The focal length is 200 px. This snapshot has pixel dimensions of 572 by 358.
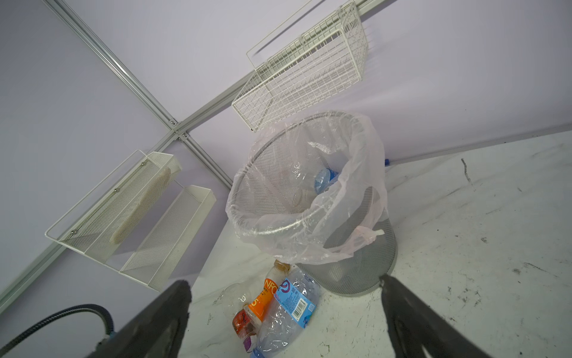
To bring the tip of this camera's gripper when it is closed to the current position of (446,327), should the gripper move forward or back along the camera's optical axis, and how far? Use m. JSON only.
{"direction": "back", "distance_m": 0.032}

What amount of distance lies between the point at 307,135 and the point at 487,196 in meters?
0.377

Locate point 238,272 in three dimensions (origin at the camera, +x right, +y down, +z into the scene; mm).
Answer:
(-146, 304, 654)

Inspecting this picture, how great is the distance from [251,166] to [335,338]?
36.0 centimetres

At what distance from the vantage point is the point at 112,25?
61.0cm

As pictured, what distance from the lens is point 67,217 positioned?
0.559 meters

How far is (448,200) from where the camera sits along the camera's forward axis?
1.426ft

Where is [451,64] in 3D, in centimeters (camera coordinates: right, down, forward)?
(35.0, -21.1, 41.4)

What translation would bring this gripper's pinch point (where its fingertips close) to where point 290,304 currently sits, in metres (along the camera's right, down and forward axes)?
(0.017, 0.217, 0.341)

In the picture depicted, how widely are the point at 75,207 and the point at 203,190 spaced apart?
0.348 m

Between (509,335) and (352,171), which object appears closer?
(352,171)

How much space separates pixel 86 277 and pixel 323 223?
2.397 ft

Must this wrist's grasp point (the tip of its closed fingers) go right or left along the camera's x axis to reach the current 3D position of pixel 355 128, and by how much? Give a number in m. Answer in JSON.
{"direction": "right", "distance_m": 0.115}

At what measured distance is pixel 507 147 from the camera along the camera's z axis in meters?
0.436

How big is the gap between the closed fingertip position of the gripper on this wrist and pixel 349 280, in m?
0.322

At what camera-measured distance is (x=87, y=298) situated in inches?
22.20

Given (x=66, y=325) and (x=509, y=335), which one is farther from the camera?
(x=66, y=325)

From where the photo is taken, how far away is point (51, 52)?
589 millimetres

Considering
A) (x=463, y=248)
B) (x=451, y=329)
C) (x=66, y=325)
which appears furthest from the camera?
(x=66, y=325)

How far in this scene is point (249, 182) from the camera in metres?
0.431

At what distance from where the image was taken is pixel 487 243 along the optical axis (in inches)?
13.87

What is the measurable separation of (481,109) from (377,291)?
1.447ft

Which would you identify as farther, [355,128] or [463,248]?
[463,248]

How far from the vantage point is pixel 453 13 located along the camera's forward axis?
363 mm

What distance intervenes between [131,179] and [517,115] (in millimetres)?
1056

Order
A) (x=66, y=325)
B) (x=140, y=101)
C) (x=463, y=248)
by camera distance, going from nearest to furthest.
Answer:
1. (x=463, y=248)
2. (x=66, y=325)
3. (x=140, y=101)

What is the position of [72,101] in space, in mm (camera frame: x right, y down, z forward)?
(-640, -204, 609)
